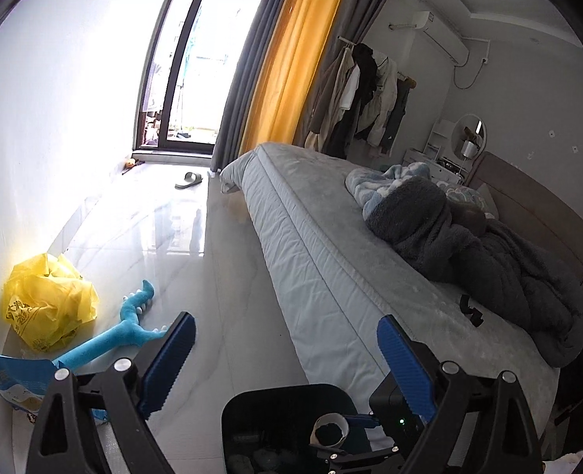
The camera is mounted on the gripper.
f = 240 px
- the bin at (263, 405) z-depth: 12.3 inches.
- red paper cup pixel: Red paper cup not visible.
